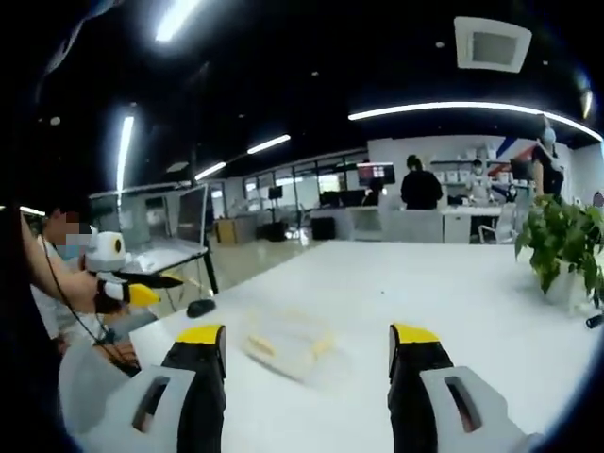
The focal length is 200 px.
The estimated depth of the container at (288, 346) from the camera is 36.8 cm.
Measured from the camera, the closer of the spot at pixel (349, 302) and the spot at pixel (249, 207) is the spot at pixel (349, 302).
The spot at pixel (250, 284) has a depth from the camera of 71.4 cm.
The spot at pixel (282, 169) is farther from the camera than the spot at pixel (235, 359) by 515.7 cm.
